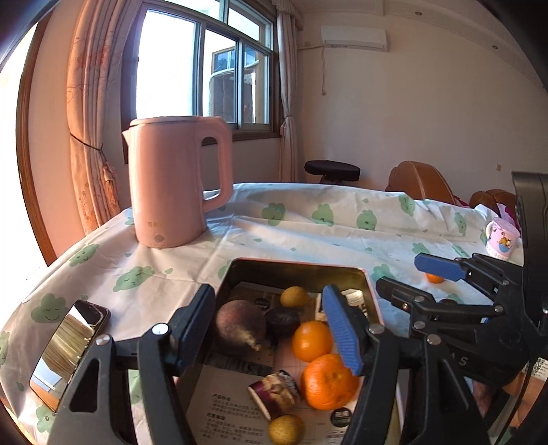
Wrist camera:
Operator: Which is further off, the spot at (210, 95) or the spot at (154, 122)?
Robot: The spot at (210, 95)
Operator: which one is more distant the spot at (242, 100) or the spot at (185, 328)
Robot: The spot at (242, 100)
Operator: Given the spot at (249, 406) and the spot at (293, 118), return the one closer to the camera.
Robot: The spot at (249, 406)
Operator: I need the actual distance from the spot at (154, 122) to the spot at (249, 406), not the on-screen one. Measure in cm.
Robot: 35.3 centimetres
